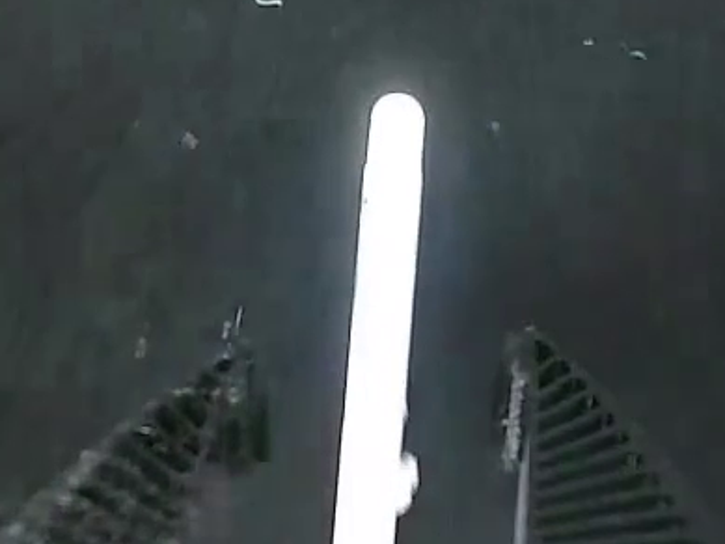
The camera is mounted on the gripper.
### the camera and the white pen at x=388, y=230 less than 11 centimetres apart? (Y/N)
N

### Depth reading at the surface at x=364, y=351? In cm, please.
About 18.2 centimetres

### How far is the surface at x=353, y=384 from me, looking through this camera? In cm, please.
About 18.2 centimetres

### For this image, is the surface at x=248, y=110 less than 9.4 centimetres away from the camera? (Y/N)
N

### Guess how far the surface at x=466, y=500 is from the lens. In cm, please.
About 18.4 centimetres

### How far does the surface at x=276, y=95 lie from the point of view of this shot? In cm, please.
About 18.2 centimetres

